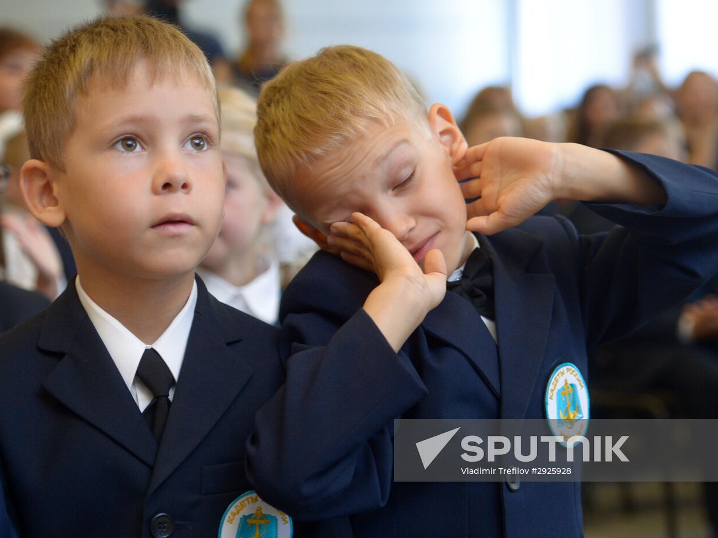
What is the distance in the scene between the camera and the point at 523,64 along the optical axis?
9541 millimetres

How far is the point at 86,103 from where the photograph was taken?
1271mm

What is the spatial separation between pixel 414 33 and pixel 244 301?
7.33 meters

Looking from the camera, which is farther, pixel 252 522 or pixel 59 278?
pixel 59 278

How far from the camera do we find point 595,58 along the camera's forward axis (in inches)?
377

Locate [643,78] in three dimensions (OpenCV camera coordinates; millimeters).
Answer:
(2783, -1870, 7987)

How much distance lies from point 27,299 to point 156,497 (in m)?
1.11

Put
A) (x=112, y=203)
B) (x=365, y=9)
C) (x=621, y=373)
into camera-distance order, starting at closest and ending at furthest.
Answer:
(x=112, y=203) → (x=621, y=373) → (x=365, y=9)

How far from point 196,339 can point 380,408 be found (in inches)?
14.1

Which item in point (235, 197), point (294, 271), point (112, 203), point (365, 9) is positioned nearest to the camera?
point (112, 203)

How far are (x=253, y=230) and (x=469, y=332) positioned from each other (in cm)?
111

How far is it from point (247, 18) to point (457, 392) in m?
4.62

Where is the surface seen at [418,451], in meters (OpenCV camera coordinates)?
(0.10, 0.30, 1.34)

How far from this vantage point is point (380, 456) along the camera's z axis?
127 centimetres

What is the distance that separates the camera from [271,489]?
1.14 m

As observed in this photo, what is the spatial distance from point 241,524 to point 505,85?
440cm

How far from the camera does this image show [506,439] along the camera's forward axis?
1.33 metres

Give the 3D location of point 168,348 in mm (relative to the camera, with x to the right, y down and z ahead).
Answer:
(-310, 130, 1338)

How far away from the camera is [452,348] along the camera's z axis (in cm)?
134

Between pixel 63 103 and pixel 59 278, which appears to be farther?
pixel 59 278

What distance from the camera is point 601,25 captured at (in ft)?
31.5

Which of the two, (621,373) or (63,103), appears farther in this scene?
(621,373)

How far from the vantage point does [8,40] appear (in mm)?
4295
